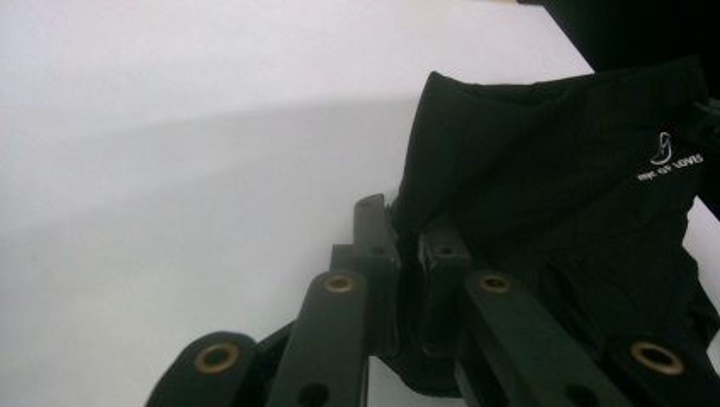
I'd like to know which is nearer the camera: the spot at [556, 22] or the spot at [230, 158].
Between the spot at [556, 22] and the spot at [230, 158], the one that comes first in depth is the spot at [230, 158].
Q: distance between the spot at [457, 36] and the spot at [230, 158]? (in inches)
Straight-line distance, the spot at [457, 36] to the spot at [230, 158]: 10.9 inches.
How far is it from the spot at [255, 214] over to the spot at [556, 22]? (in inches)
The distance separating the spot at [255, 214] and the spot at [556, 22] is roughly 20.4 inches.
At what distance from the camera does the spot at [255, 214] appear? (in inches)
The distance between the lens and the spot at [255, 214] is 7.4 inches.
Could you check if the spot at [292, 131] is closer to the camera than 6 inches? Write 1 for yes and 0 for no.
0
Can you tell how far the spot at [457, 36] is from the camera? (in inches)
The spot at [457, 36] lies at roughly 14.4 inches from the camera.
Compute the depth of the spot at [218, 224] in camera coordinates. (in inches)
Measured from the camera, the spot at [218, 224] is 7.0 inches away.
depth from camera for the spot at [143, 177]
(in inches)
From the look of it, the spot at [143, 177] is 6.8 inches from the camera.
